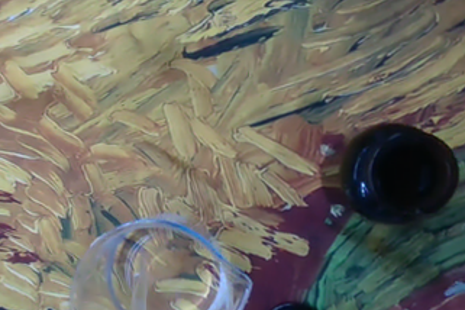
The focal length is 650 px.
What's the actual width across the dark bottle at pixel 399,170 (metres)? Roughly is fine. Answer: 0.06 meters
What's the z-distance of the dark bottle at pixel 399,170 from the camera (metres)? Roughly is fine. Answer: 0.33 meters
